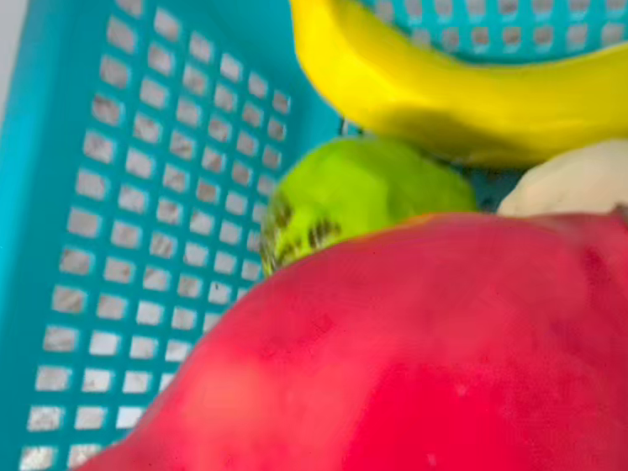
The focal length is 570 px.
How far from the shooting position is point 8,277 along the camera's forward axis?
15.4 centimetres

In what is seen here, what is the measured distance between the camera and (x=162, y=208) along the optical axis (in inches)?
7.69

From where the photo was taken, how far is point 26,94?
0.159 metres

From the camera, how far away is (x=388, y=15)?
0.197 metres

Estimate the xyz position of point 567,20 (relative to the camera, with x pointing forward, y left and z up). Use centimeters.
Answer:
(17.8, -8.0, 6.2)

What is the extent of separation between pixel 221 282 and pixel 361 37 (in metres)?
0.095

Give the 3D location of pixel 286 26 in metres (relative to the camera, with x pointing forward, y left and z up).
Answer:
(0.210, 0.009, 0.068)

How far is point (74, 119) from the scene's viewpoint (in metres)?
0.165

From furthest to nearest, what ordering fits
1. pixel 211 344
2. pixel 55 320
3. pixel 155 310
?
1. pixel 155 310
2. pixel 55 320
3. pixel 211 344

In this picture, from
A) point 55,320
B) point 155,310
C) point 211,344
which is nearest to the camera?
point 211,344

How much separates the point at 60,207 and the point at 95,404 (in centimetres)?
5.8

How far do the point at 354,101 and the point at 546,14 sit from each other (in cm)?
6.5

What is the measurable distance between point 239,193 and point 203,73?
1.62 inches

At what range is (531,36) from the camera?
0.613 feet

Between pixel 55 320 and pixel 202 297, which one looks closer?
pixel 55 320

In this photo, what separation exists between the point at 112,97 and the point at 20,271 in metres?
0.053

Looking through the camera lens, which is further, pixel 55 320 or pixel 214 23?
pixel 214 23

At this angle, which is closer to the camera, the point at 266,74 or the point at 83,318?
the point at 83,318

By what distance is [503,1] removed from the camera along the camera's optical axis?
0.592 feet

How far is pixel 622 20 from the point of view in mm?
171

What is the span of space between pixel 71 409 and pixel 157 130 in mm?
85

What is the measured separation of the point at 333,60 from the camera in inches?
7.22

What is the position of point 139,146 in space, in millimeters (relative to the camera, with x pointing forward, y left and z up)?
(182, 53, 24)
